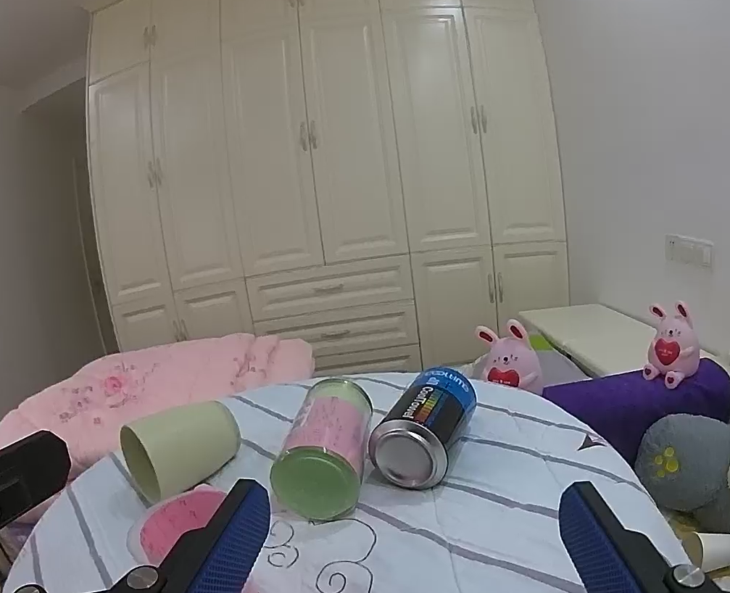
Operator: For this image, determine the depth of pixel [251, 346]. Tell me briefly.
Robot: Seen from the camera, pixel [251, 346] lies at a depth of 158.9 cm.
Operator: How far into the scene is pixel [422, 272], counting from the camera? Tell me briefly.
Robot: From where the picture was taken, pixel [422, 272] is about 209.6 cm away.
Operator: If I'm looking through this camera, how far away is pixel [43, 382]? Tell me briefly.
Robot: Relative to the camera, pixel [43, 382] sits at a depth of 246.1 cm.
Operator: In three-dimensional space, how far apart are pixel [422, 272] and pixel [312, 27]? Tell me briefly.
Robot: The real-world distance between pixel [422, 272] and pixel [312, 27] is approximately 135.3 cm.
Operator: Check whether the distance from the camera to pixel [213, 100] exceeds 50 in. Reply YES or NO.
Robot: YES
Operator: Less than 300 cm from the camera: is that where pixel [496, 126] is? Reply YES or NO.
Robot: YES
